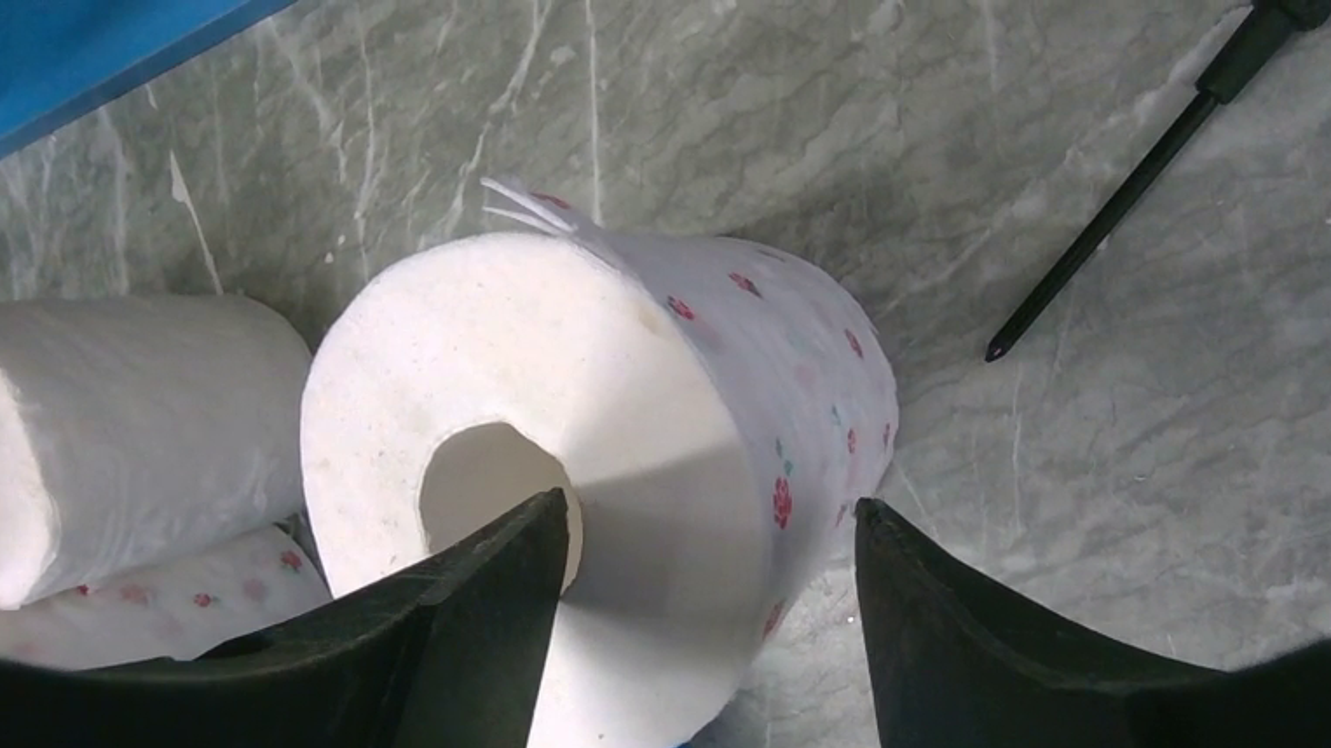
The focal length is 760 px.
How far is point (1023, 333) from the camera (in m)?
0.21
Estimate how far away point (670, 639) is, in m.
0.14
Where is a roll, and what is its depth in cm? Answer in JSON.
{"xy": [642, 370], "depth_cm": 12.9}
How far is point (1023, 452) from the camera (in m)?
0.22
